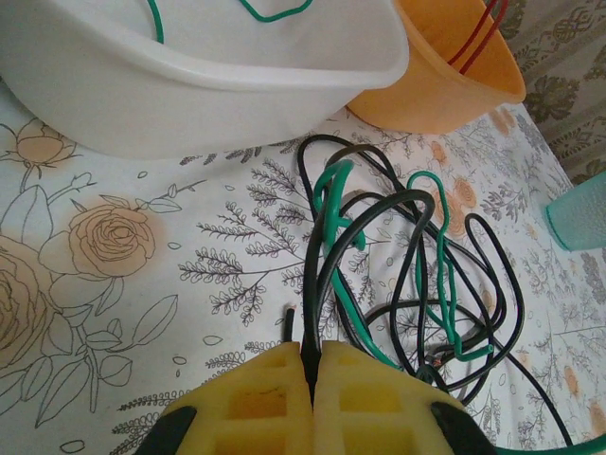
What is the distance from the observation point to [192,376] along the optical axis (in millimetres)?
122

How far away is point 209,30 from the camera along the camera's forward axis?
0.186m

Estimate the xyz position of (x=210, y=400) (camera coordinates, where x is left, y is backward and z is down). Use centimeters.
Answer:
(1.7, -6.6, 3.1)

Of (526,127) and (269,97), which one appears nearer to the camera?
(269,97)

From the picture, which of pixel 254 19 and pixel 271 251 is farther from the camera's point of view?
pixel 254 19

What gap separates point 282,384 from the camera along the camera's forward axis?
0.072 m

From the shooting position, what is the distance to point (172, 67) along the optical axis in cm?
8.3

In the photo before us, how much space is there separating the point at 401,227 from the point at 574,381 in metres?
0.198

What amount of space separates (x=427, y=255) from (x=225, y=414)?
0.620 feet

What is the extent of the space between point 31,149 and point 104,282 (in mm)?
50

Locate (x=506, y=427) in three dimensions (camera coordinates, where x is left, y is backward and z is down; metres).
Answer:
(-0.115, -0.210, 0.115)

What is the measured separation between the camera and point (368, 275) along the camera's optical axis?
0.191 meters

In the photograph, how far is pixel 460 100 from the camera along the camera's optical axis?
0.218 m

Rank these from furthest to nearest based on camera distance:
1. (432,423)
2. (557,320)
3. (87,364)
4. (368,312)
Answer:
(557,320) → (368,312) → (87,364) → (432,423)

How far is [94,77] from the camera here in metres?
0.090

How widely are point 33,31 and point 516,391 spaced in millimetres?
285

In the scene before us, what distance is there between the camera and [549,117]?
1.760ft

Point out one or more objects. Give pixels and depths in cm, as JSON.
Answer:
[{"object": "orange bowl", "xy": [440, 95], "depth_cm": 20.9}, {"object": "white bin", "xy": [190, 95], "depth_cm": 9.8}]
